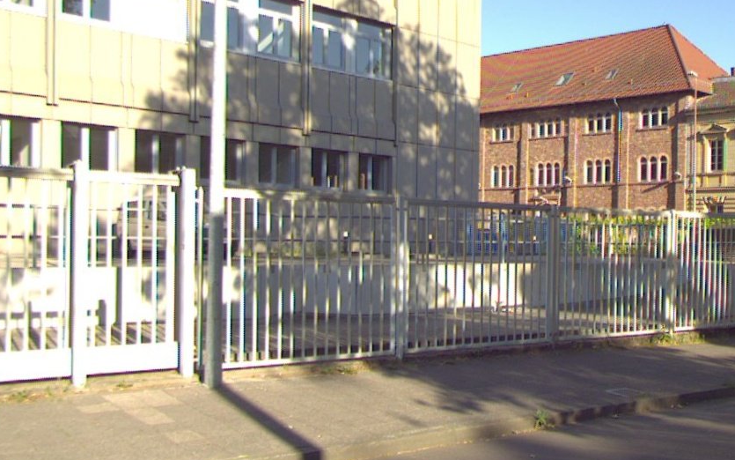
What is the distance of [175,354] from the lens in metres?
9.11

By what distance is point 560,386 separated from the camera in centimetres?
895

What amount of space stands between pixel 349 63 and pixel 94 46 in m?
10.4

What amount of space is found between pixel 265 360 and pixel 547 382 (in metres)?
3.01

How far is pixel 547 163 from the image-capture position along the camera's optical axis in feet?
215

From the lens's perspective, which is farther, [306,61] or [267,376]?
[306,61]

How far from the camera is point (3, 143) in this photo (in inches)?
1058

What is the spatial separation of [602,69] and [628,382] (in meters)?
58.2

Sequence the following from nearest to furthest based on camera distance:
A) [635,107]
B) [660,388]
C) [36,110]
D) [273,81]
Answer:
1. [660,388]
2. [36,110]
3. [273,81]
4. [635,107]

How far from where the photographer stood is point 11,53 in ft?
87.9

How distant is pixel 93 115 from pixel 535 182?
43.5 meters

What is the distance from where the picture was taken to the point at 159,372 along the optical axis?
890 centimetres

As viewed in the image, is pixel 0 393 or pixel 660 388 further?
pixel 660 388

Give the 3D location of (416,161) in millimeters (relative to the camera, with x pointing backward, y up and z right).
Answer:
(-37270, 2780, 2180)

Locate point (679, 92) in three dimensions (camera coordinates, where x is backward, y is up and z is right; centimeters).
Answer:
(-5715, 894, 2113)

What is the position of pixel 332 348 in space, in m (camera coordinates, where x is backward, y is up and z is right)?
(-10.53, -1.36, -0.39)

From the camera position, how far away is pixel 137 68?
96.1 feet

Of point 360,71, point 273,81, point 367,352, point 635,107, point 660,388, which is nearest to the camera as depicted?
point 660,388

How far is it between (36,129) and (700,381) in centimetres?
2293

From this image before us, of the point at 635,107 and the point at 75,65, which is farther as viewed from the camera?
the point at 635,107

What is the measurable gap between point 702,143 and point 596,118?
870 centimetres

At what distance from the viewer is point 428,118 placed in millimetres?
37689

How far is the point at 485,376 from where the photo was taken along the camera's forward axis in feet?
31.0
